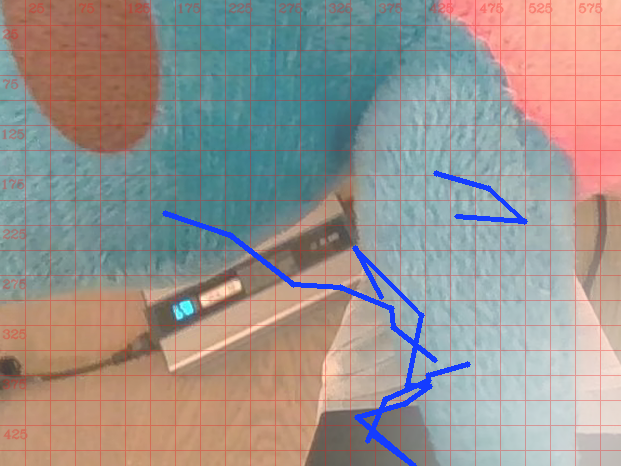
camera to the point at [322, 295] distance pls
66.6 centimeters
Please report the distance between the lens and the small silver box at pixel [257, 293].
67.8 centimeters
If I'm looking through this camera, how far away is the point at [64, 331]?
76.0 centimeters
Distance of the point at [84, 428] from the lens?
72.0 centimeters
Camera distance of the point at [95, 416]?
72.2 centimeters
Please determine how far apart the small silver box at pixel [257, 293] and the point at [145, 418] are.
16.8 centimeters
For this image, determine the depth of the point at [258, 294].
67.8 centimeters
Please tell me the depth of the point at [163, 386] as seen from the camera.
71.7 centimeters
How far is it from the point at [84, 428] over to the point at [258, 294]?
22.0 centimeters
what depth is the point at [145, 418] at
71.0 centimeters
